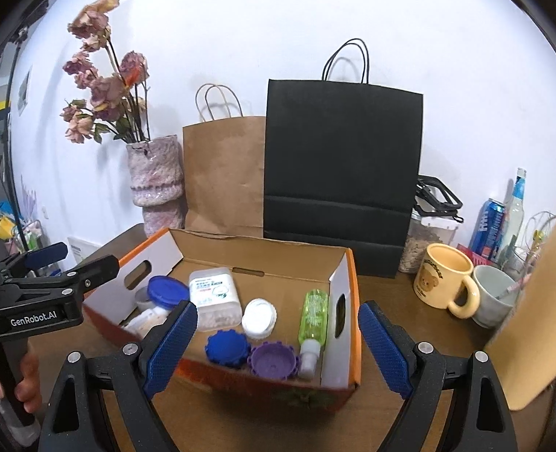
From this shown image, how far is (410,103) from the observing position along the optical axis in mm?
256

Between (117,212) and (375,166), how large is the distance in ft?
2.525

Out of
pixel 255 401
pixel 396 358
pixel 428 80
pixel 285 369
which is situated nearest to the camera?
pixel 396 358

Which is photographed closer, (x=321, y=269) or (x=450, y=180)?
(x=321, y=269)

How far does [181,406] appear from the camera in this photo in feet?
0.506

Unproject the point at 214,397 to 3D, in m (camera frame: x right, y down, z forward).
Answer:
(-0.065, 0.173, 0.171)

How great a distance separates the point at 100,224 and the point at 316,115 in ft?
2.824

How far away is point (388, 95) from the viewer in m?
0.264

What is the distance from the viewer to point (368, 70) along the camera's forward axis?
31.7 centimetres

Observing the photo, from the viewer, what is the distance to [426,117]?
340 mm

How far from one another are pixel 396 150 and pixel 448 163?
0.645 ft

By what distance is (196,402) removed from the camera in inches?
6.37

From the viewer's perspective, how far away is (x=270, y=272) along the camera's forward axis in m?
0.370

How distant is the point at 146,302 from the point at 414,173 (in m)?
0.438

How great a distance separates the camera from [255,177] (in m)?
0.409

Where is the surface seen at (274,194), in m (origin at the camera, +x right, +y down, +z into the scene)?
(-0.005, -0.051, 0.368)

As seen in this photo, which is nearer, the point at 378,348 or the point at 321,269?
the point at 378,348

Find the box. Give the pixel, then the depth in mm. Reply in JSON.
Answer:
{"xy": [244, 381], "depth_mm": 146}
